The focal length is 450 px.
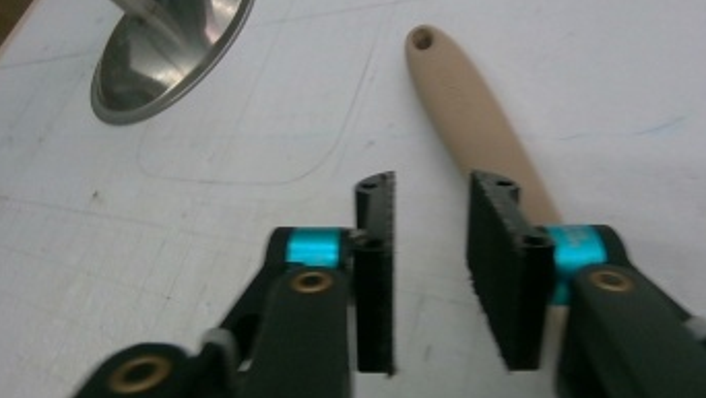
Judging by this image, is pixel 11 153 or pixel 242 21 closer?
pixel 242 21

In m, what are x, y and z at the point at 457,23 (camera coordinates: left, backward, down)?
(-0.044, -0.185, -0.074)

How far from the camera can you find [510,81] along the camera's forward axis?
16.0 centimetres

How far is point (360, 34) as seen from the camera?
214mm

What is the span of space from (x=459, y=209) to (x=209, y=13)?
21.7 centimetres

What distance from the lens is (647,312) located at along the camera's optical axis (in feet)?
0.193

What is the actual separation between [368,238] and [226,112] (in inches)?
7.32

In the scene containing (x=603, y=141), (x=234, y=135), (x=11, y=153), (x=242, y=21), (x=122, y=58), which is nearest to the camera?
(x=603, y=141)

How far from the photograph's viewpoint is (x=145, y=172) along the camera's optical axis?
0.256m

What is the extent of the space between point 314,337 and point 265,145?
16.5 cm

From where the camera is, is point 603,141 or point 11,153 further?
point 11,153

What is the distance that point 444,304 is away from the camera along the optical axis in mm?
138

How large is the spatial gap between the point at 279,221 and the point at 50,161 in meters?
0.221

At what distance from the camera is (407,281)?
14.8 centimetres

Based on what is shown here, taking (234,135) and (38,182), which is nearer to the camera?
(234,135)

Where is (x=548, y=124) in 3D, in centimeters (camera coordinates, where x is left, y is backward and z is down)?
(-6.5, -14.6, -2.5)

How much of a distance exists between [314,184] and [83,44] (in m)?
0.311

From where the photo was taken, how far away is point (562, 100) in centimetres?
14.6

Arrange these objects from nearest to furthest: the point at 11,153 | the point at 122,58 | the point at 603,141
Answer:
1. the point at 603,141
2. the point at 122,58
3. the point at 11,153

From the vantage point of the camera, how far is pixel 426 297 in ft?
0.467

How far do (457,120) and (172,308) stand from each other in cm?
14.3

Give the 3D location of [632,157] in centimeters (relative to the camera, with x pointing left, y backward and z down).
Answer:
(-8.3, -12.7, -1.2)

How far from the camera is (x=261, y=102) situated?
22.9 centimetres
